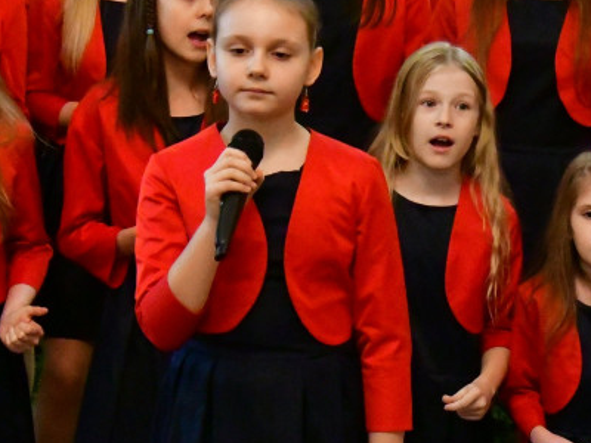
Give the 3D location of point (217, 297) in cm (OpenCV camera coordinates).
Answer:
(-12, 12, 283)

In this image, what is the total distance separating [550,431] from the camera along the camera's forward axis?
11.0 ft

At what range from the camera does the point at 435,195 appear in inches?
137

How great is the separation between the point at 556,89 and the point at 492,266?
22.9 inches

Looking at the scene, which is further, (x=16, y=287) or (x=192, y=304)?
(x=16, y=287)

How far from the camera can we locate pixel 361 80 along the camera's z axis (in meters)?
3.88

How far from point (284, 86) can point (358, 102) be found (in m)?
1.12

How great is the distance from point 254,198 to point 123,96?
73 centimetres

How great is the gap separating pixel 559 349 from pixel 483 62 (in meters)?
0.75

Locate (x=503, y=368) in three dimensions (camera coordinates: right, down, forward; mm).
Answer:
(394, 280, 3374)

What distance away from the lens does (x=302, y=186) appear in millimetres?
2838

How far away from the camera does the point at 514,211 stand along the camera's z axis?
3499mm

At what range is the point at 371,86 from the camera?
388 cm

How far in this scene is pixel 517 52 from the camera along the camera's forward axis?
3.82 m

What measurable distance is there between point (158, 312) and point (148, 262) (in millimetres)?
122

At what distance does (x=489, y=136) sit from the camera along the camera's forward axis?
11.4 ft

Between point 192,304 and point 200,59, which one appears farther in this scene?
point 200,59

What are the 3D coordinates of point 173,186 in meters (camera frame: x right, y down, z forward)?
(-0.19, -0.06, 2.86)

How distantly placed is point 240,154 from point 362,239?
1.28 ft

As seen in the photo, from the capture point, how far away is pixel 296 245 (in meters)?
2.82
